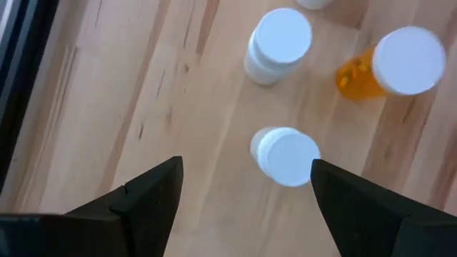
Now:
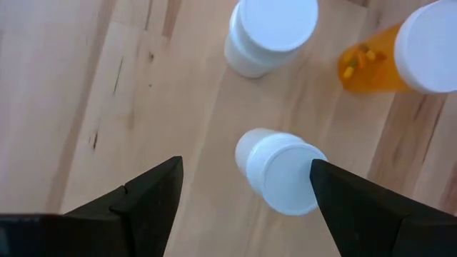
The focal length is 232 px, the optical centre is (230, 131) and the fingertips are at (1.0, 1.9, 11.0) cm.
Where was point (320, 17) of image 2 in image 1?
[318, 37]
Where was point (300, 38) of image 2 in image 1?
[300, 53]
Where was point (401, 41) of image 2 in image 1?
[377, 58]
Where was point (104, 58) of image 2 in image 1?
[151, 70]
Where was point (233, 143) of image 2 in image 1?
[248, 139]
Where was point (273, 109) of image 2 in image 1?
[282, 111]
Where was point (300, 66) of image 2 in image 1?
[304, 75]
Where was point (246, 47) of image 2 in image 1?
[260, 60]
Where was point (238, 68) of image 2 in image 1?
[254, 77]
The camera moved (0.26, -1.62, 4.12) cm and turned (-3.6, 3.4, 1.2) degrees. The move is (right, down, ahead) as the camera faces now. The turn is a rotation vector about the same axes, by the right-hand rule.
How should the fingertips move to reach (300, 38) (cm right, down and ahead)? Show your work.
In image 1: (300, 53)
Lens distortion: small
Without the rotation = (300, 53) rotated by (3.6, -3.4, -1.2) degrees = (285, 36)
Parallax in x = 285 - 300 = -15 px
Pixels from centre = 285 - 230 = 55 px
Depth = (focal length * move right - pixels from centre * move ahead) / parallax = (232 * 0.26 - 55 * 4.12) / (-15) = (60.32 - 226.6) / (-15) = -166.28 / (-15) = 11.1 cm
Right of the camera = (x - centre x) * depth / focal length = (300 - 230) * 11.1 / 232 = 3.3 cm
Down from the camera = (y - centre y) * depth / focal length = (38 - 131) * 11.1 / 232 = -4.4 cm
Offset = (right, down, depth) - fingertips = (3.3, -4.4, 11.1) - (1.0, 1.9, 11.0) = (2.3, -6.3, 0.1) cm
Between the fingers? no
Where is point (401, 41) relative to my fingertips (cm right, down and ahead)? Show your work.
In image 1: (377, 58)
Lens distortion: small
Without the rotation = (377, 58) rotated by (3.6, -3.4, -1.2) degrees = (360, 42)
Parallax in x = 360 - 401 = -41 px
Pixels from centre = 360 - 230 = 130 px
Depth = (focal length * move right - pixels from centre * move ahead) / parallax = (232 * 0.26 - 130 * 4.12) / (-41) = (60.32 - 535.6) / (-41) = -475.28 / (-41) = 11.6 cm
Right of the camera: about 8.7 cm
Down from the camera: about -4.5 cm
Offset = (right, down, depth) - fingertips = (8.7, -4.5, 11.6) - (1.0, 1.9, 11.0) = (7.7, -6.4, 0.6) cm
Between the fingers? no
